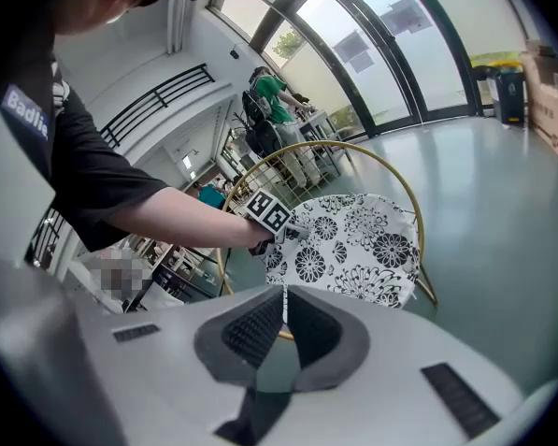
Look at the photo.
Tell me if the spot at pixel (x=183, y=162) is nearer to the camera than 6 m. Yes or no? Yes.
Tell me if the spot at pixel (x=368, y=184) is nearer to the camera than 0.65 m. Yes or no? No.
Tell me if the spot at pixel (x=203, y=126) is nearer to the camera than 6.1 m. Yes or no? Yes.
Tell me if the spot at pixel (x=156, y=166) is nearer to the camera than 2 m. Yes or no? No.
Tell me if the spot at pixel (x=284, y=116) is nearer to the camera than 2.7 m. Yes or no? Yes.
Tell me if the spot at pixel (x=227, y=240) is nearer to the camera than 0.13 m. Yes or no? No.
